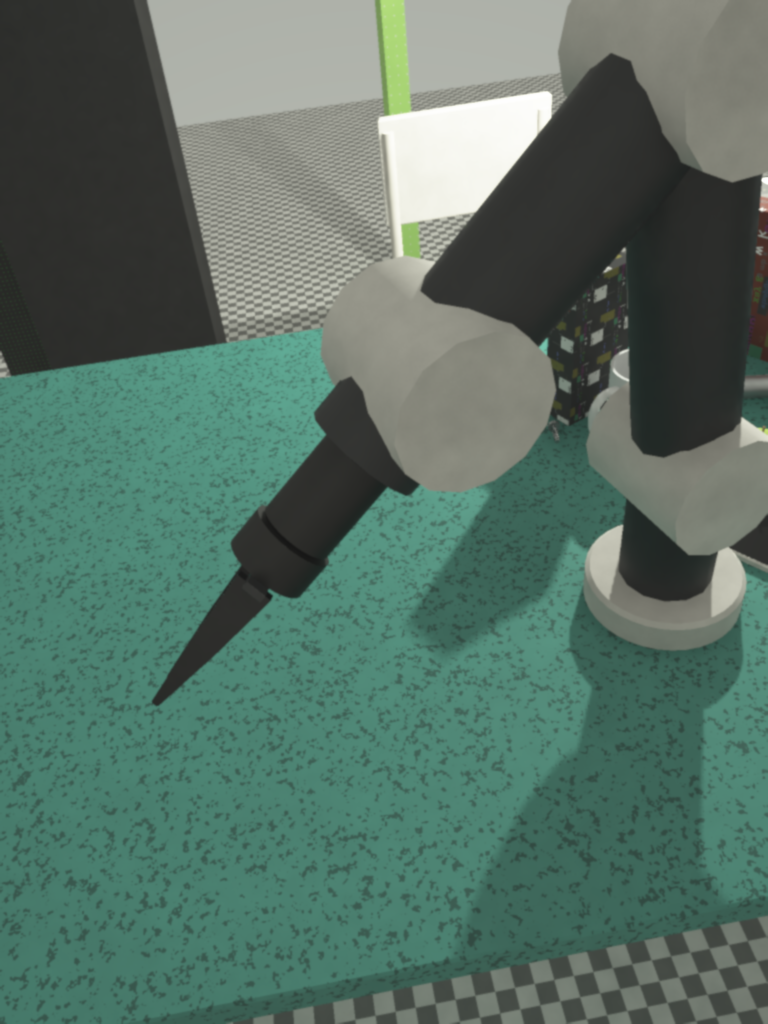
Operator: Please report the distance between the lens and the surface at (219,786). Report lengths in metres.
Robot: 0.71 m.
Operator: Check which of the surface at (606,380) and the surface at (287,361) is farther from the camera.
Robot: The surface at (287,361).
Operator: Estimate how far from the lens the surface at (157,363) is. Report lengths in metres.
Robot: 1.24 m.
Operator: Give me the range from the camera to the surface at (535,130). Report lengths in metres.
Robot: 2.12 m.
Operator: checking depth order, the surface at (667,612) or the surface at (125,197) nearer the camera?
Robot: The surface at (667,612).
